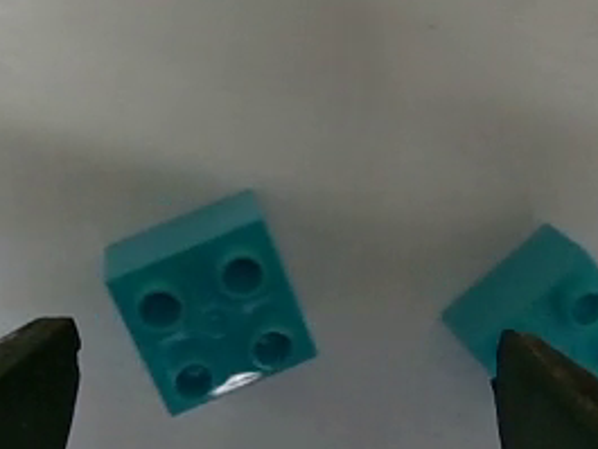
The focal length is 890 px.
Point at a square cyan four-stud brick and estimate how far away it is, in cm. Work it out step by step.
Position in the image: (197, 285)
Endpoints: (172, 219), (240, 386)
Size in the image = √((240 - 172)² + (386 - 219)²) = 180 px
True size ≈ 3.5 cm
Distance = focal length × true size / size in the image = 890 × 3.5 / 180 = 17.3 cm
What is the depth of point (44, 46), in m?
0.162
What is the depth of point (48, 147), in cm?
16.8
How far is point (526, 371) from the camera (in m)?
0.124
